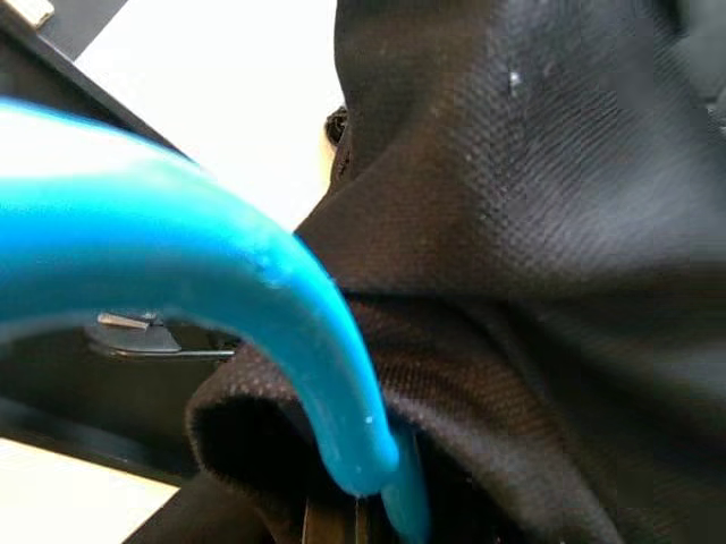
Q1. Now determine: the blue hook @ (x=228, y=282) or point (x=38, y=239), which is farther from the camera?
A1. Point (x=38, y=239)

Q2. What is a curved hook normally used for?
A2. Hanging or catching things

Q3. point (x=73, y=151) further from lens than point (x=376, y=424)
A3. Yes

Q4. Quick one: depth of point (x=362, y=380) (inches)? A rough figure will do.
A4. 2 inches

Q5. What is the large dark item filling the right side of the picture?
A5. It is a piece of black, textured fabric with folds in it.

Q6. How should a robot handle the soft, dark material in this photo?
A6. Grip a fold of it gently but firmly, and lift slowly so it doesn't snag or slip.

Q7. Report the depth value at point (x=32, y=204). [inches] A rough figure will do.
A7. 3 inches

